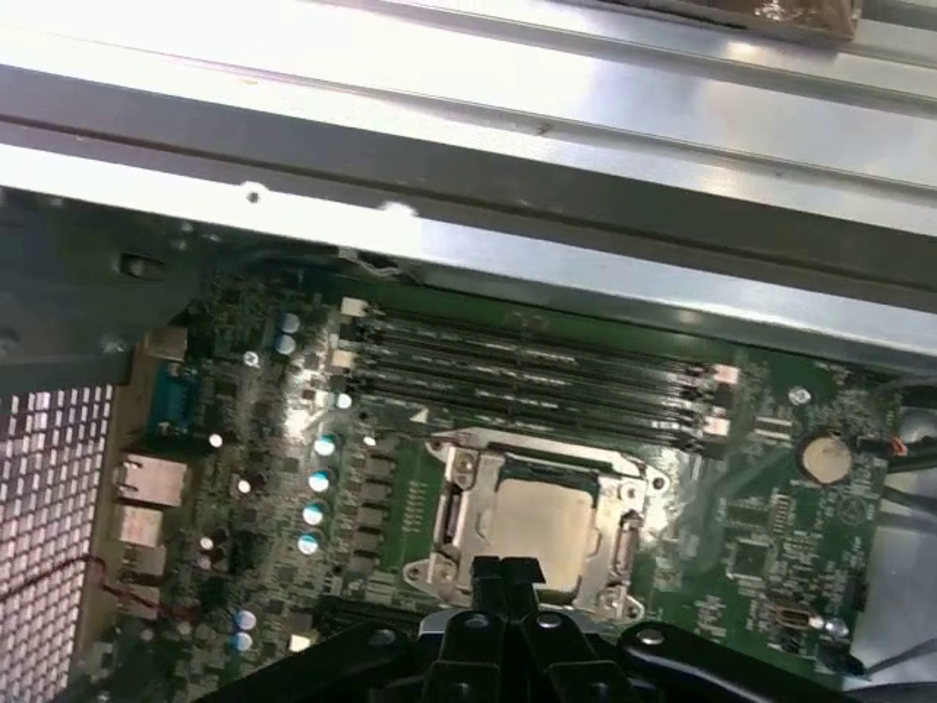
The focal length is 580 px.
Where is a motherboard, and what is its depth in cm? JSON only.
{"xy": [366, 432], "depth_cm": 24.5}
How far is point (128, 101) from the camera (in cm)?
9.1
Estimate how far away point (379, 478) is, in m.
0.24
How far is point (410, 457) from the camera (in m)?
0.25
